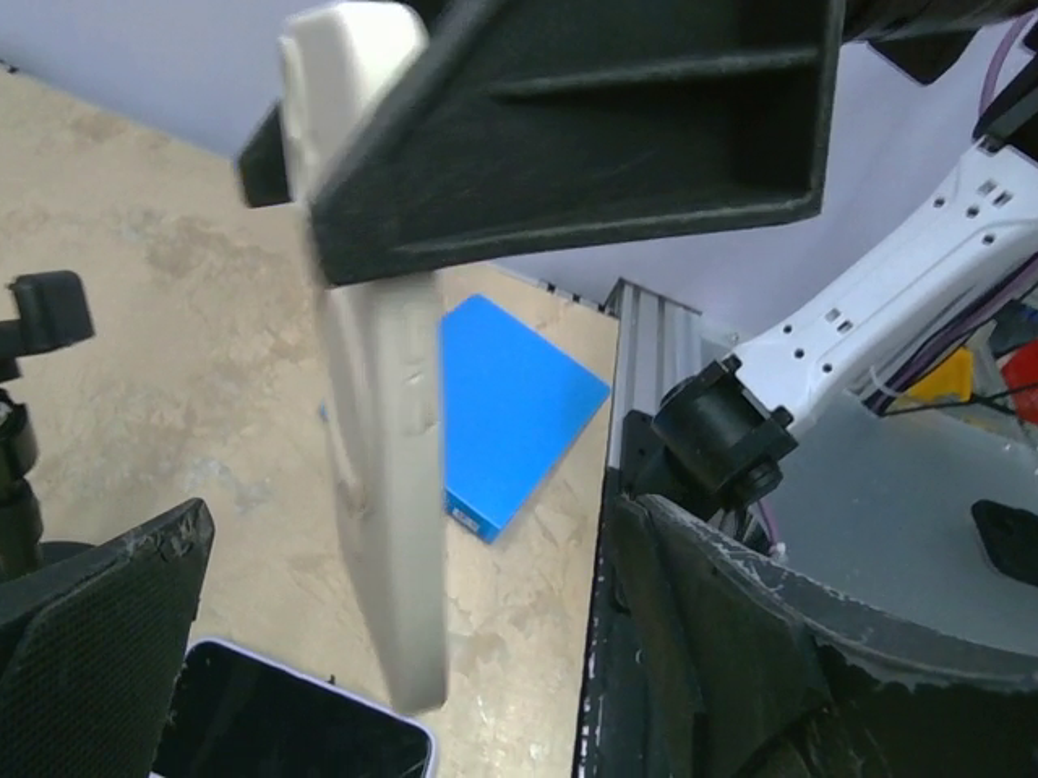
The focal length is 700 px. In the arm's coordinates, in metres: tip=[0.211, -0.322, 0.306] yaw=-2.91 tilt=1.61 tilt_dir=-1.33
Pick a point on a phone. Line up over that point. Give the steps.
Phone: at (260, 720)
Spot straight below the gripper: (428, 513)
Error right in the image: about -0.026 m
Error up in the image: about 0.049 m (as if seen from straight overhead; perspective puts the point's pixel below the landing spot)
Image right, in the arm's axes = (cos(yaw), sin(yaw)) = (cos(-2.91), sin(-2.91)) = (-0.973, -0.230)
Image up, in the arm's axes = (-sin(yaw), cos(yaw)) = (0.230, -0.973)
Move = error right * image right + error up * image up = -0.026 * (-0.973, -0.230) + 0.049 * (0.230, -0.973) = (0.037, -0.042) m
New position = tip + move = (0.211, -0.322) + (0.037, -0.042) = (0.248, -0.364) m
Distance to move = sqrt(0.037^2 + (-0.042)^2) = 0.056 m
Lined up before the move (within 0.02 m)? 0.056 >= 0.02, so no
